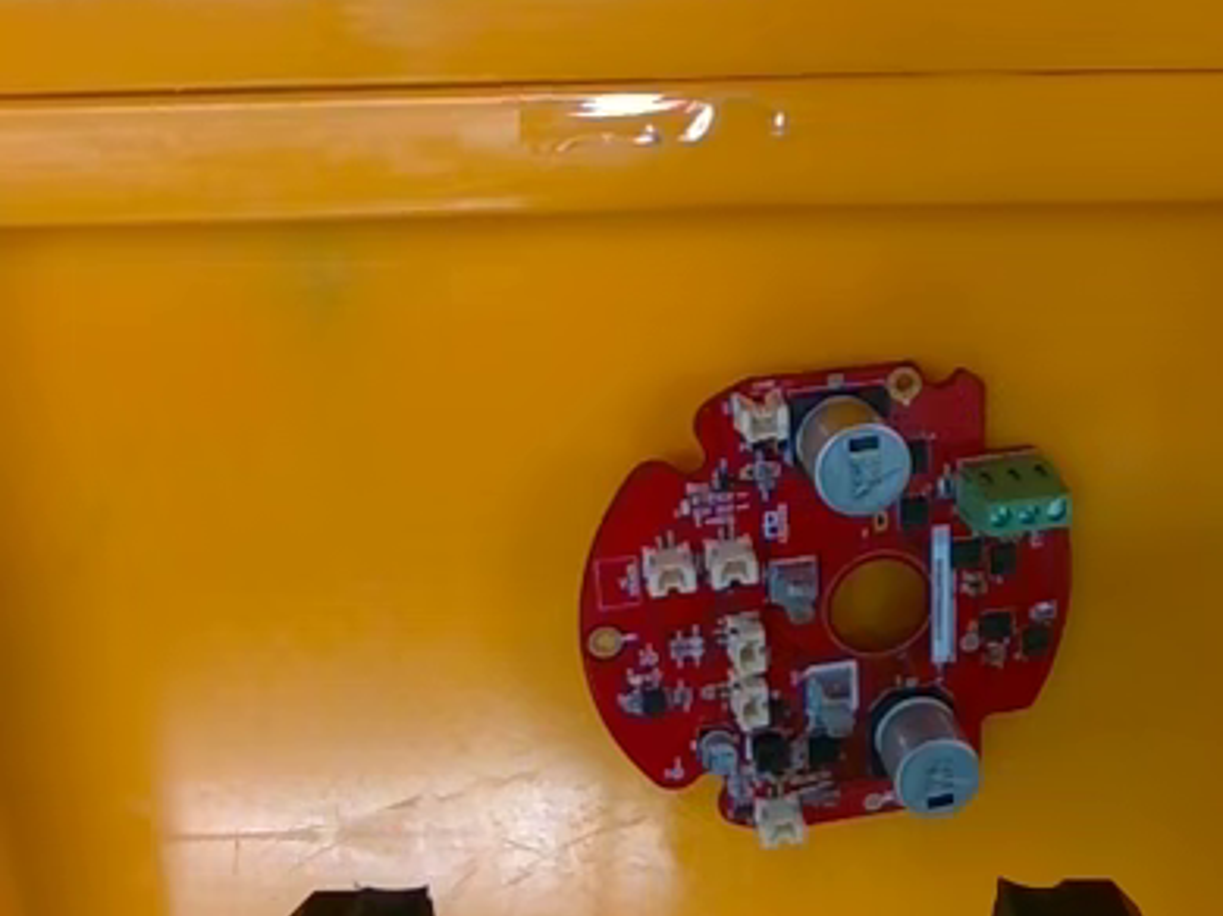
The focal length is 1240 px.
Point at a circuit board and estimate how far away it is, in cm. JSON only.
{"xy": [735, 619], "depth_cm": 21.9}
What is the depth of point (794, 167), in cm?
14.6
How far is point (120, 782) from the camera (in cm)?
24.5
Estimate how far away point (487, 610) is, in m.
0.234
